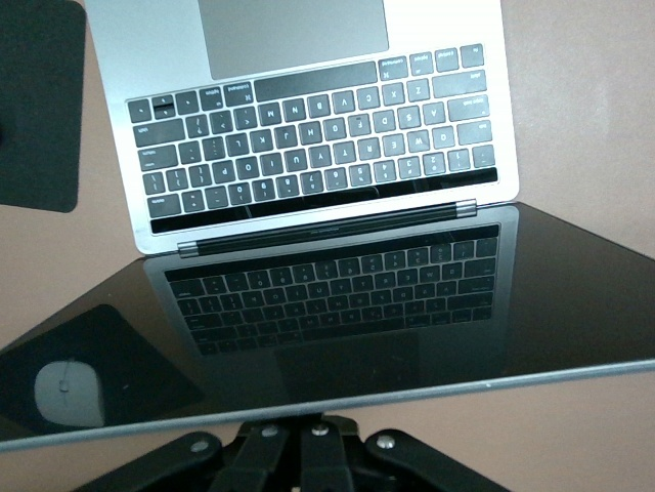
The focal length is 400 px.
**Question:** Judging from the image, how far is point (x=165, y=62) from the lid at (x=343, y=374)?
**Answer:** 28.0 cm

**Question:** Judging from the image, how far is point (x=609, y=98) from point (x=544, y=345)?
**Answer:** 26.5 cm

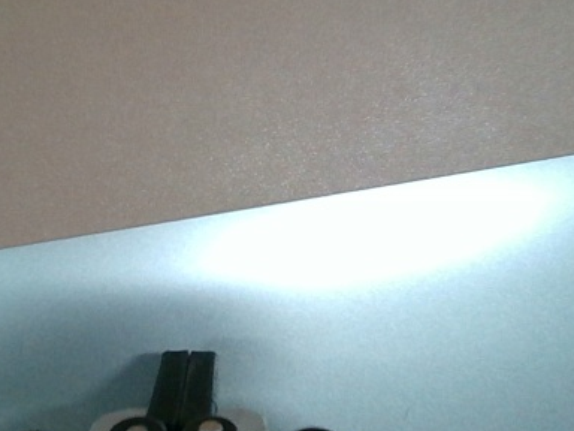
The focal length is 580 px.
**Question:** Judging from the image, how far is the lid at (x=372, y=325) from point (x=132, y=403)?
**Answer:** 7.9 cm

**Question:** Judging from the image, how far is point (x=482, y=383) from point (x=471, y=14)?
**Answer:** 12.6 cm

